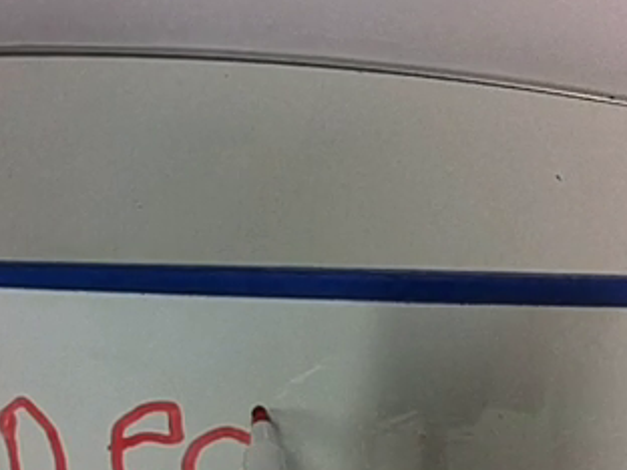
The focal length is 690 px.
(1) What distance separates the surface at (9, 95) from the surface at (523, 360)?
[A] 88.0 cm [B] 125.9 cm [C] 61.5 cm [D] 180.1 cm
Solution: C
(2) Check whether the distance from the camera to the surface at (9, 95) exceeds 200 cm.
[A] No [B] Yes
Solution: A
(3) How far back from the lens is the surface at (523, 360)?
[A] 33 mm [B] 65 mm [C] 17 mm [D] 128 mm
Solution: D
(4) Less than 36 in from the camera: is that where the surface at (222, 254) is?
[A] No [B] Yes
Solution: B
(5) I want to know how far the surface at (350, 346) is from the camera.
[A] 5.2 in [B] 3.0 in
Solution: A
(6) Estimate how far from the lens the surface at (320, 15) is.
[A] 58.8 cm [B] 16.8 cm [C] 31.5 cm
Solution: A
